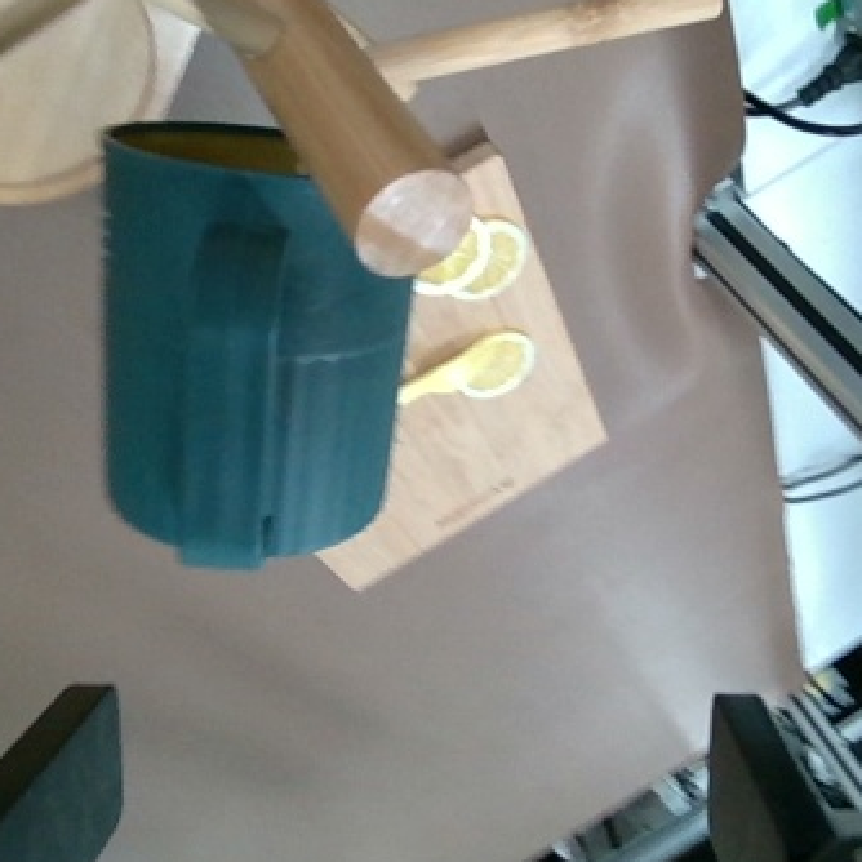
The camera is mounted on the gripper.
<question>To set a sponge in the opposite half of the image from the cup, should the robot put it in the right or left half?</question>
<answer>Right.</answer>
<question>If the cup gets towed away from the middle of the image, which side goes first, left or right?</question>
<answer>Left.</answer>
